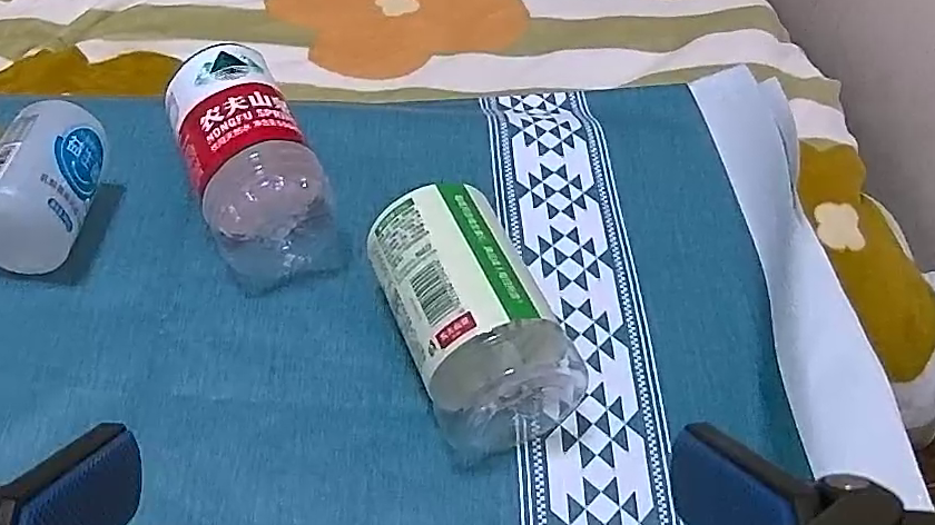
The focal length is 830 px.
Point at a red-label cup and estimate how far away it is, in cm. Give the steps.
Position in the image: (252, 179)
Endpoints: (192, 186), (308, 143)
Span in pixels = sqrt((308 - 192)**2 + (186 - 143)**2) = 124 px
Real span ~ 5.8 cm
Depth = focal length * real span / span in pixels = 830 * 5.8 / 124 = 38.8 cm
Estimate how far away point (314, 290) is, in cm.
39.7
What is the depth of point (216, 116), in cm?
39.1
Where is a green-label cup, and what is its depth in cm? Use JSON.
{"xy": [475, 313], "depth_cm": 31.6}
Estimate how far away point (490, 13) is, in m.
0.895
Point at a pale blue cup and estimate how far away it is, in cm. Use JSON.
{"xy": [37, 185], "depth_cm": 36.4}
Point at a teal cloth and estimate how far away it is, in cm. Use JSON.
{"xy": [274, 442], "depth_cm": 34.0}
